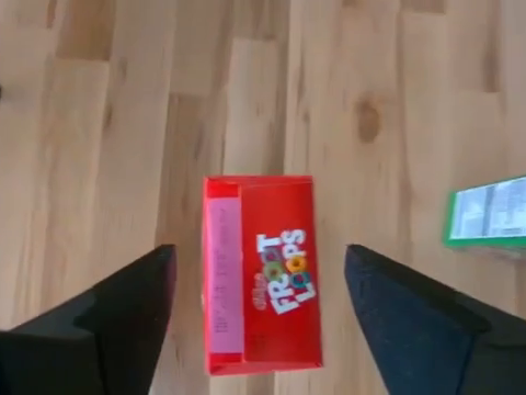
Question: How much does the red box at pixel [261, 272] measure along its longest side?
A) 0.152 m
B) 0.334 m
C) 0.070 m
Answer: C

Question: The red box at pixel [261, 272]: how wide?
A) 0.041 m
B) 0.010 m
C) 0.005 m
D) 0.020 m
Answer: A

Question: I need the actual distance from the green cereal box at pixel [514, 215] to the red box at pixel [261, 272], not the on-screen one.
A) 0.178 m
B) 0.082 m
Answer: A

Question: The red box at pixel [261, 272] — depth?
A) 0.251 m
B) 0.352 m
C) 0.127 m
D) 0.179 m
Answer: C

